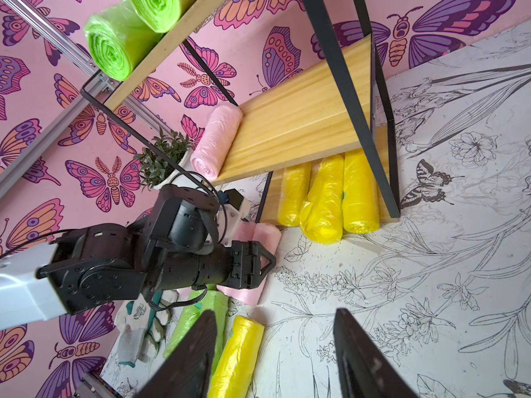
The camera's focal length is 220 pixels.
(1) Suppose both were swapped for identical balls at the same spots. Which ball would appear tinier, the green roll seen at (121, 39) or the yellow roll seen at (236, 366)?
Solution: The yellow roll.
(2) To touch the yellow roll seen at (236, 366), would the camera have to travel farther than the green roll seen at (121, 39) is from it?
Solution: Yes.
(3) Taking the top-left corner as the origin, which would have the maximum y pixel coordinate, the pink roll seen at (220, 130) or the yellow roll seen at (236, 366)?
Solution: The yellow roll.
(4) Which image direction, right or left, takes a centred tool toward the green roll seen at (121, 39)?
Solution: Left.
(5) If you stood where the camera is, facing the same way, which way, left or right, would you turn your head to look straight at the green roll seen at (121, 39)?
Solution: Left.
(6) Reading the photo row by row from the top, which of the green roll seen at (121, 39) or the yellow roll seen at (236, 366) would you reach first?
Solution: The green roll.
